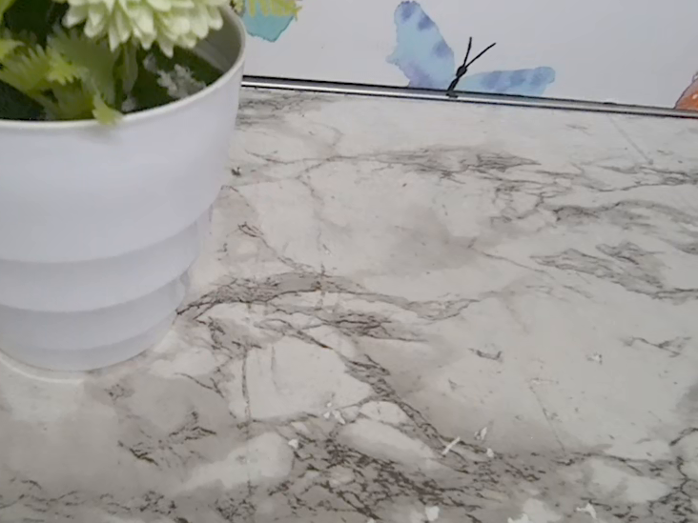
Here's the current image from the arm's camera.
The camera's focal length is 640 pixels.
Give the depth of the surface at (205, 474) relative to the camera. 218 millimeters.
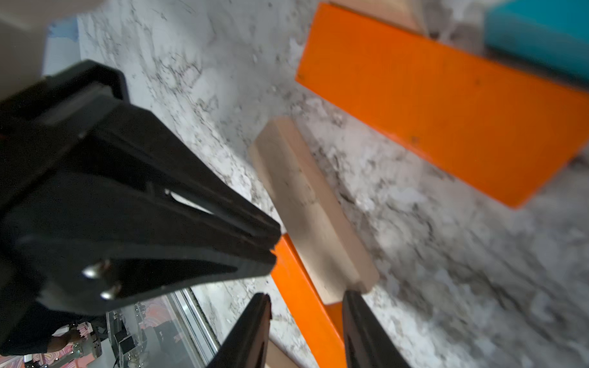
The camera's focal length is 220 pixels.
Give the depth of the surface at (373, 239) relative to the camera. 100 millimeters.
